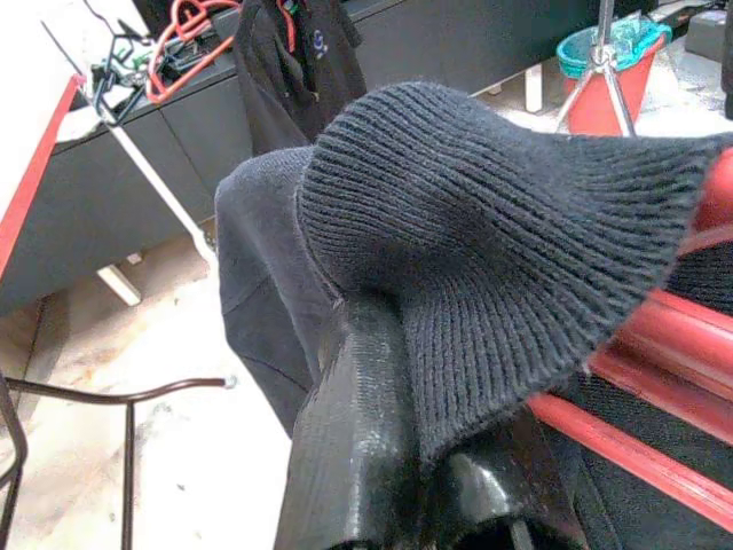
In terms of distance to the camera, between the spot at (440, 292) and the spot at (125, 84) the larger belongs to the spot at (125, 84).
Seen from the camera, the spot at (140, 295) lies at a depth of 49 in.
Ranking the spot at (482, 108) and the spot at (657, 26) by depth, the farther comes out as the spot at (657, 26).
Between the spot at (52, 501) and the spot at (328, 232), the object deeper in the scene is the spot at (52, 501).
